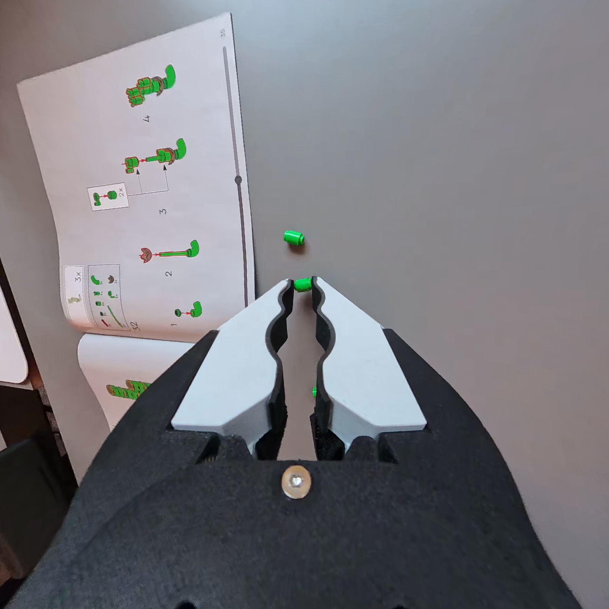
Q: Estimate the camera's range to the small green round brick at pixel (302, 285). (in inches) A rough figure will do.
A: About 6 in
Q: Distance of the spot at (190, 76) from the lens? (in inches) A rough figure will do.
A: About 6 in
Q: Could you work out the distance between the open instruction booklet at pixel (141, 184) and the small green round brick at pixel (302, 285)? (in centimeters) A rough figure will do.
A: About 14 cm
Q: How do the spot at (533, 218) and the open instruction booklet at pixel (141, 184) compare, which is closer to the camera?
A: The spot at (533, 218)
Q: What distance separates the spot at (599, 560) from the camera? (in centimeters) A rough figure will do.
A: About 15 cm
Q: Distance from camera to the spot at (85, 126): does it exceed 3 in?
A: Yes
